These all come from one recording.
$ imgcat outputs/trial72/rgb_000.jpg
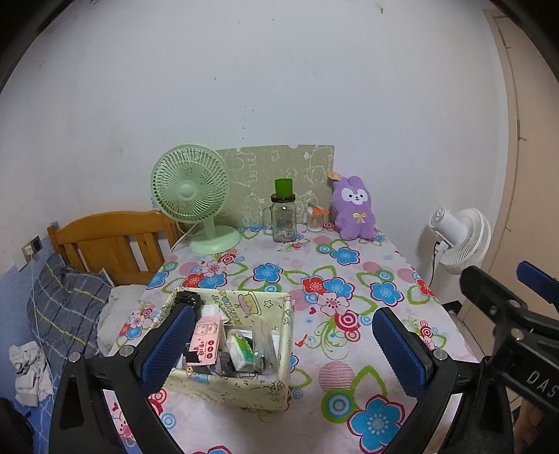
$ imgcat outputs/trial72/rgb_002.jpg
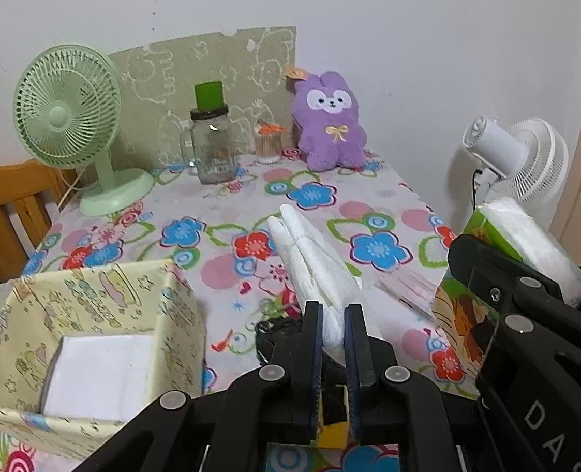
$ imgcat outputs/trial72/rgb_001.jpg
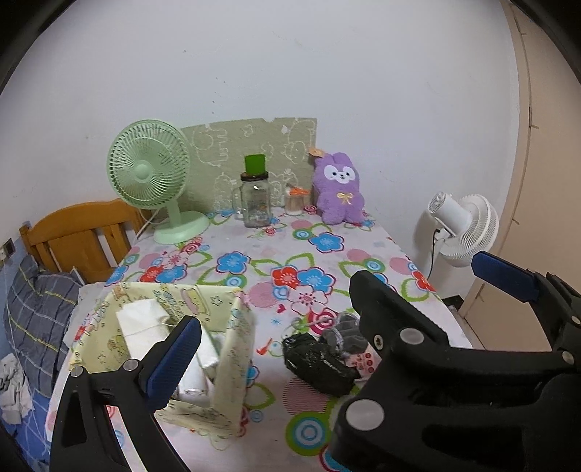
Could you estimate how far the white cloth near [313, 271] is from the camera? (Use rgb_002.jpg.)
~138 millimetres.
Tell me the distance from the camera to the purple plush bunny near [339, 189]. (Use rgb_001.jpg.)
~593 millimetres.
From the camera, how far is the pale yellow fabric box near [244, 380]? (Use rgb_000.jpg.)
~194 millimetres.
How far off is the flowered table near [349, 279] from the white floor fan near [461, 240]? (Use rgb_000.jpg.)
~567 millimetres.
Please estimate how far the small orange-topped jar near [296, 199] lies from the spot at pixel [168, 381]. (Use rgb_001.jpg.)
~597 millimetres.
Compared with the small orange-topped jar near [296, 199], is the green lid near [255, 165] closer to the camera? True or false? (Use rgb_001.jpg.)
True.
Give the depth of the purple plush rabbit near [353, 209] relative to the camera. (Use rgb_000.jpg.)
~646 millimetres.
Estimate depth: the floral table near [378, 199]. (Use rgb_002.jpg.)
~516 millimetres.
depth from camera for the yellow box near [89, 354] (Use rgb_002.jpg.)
~279 millimetres.
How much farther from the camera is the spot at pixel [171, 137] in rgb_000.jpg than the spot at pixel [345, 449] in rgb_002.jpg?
405 millimetres.
